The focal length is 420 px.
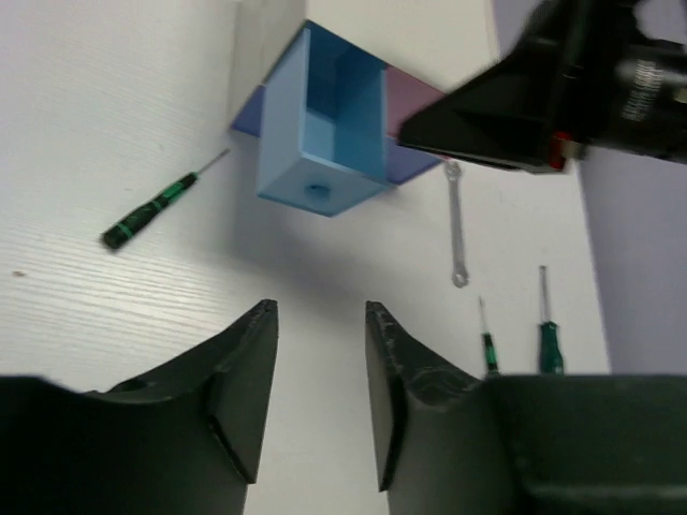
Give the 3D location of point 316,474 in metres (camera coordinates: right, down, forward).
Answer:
(-0.017, 0.193, 0.380)

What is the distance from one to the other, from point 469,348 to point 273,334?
1.480ft

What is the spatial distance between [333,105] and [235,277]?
180mm

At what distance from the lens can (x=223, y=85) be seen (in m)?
0.430

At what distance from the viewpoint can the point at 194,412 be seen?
6.5 cm

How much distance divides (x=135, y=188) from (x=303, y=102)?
17.0cm

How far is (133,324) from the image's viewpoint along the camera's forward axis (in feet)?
1.077

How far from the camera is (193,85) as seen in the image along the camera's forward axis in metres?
0.411

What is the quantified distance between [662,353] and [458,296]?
448 millimetres

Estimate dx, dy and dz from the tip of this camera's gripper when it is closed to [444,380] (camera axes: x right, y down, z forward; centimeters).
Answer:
(2.6, 0.5, -7.1)

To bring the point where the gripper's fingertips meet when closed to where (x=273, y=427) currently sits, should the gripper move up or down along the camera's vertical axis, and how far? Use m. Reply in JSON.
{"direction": "down", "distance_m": 0.129}

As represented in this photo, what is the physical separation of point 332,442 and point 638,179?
804 millimetres

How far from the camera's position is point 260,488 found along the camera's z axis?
350 millimetres

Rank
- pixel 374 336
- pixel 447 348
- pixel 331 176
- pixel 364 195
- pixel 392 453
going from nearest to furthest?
pixel 392 453 → pixel 374 336 → pixel 331 176 → pixel 364 195 → pixel 447 348

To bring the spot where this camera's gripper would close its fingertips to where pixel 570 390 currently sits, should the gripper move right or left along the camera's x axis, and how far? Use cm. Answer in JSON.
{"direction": "right", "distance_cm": 2.4}

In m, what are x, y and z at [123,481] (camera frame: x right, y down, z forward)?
(-0.026, 0.027, 0.051)

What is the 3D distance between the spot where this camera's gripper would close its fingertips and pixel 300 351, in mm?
264

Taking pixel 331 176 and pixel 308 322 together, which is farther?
pixel 308 322

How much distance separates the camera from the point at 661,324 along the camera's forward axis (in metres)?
0.728

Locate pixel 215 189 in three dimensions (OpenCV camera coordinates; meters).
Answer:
(-0.113, -0.068, 0.396)

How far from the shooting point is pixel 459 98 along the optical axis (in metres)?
0.240

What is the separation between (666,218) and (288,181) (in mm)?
791

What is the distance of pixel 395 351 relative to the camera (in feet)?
0.315

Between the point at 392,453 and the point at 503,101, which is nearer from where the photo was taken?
the point at 392,453

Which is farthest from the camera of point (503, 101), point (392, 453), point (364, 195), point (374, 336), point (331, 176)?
point (364, 195)

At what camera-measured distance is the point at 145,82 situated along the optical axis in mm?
383

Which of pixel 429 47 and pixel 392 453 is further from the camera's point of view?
pixel 429 47
